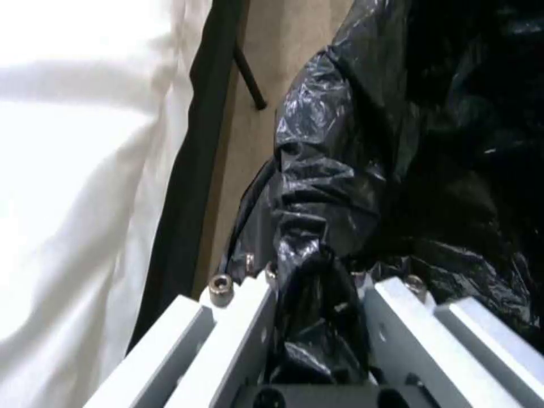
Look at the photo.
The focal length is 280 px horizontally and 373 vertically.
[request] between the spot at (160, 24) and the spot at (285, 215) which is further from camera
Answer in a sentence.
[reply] The spot at (160, 24) sits farther back.
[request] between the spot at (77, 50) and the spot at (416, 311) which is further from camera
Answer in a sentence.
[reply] The spot at (77, 50) sits farther back.
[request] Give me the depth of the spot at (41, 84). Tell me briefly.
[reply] 164 mm or so.
